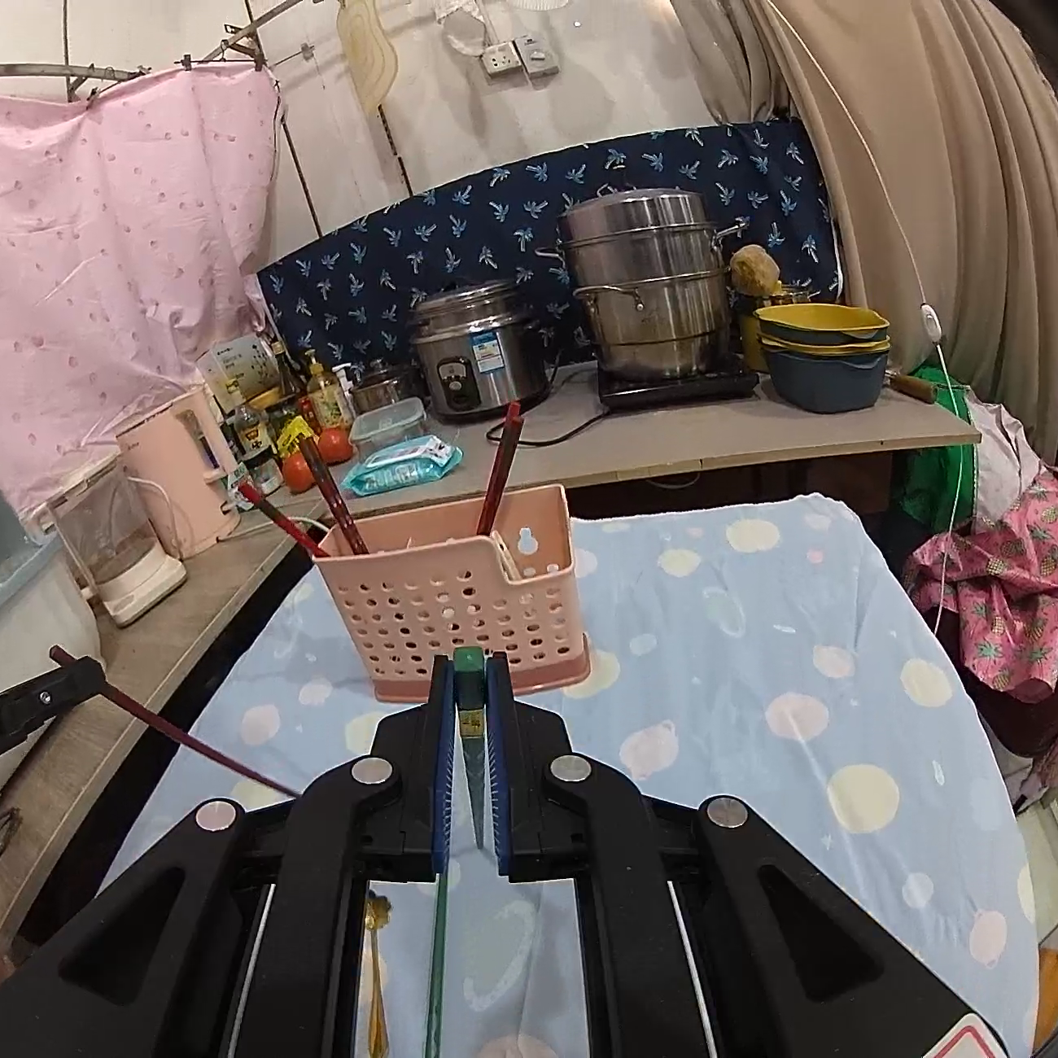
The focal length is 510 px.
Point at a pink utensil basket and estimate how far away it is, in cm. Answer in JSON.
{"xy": [430, 589], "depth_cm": 35.0}
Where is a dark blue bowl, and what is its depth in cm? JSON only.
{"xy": [815, 383], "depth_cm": 59.7}
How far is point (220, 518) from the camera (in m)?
0.764
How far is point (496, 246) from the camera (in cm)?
101.0
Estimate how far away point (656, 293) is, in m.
0.676
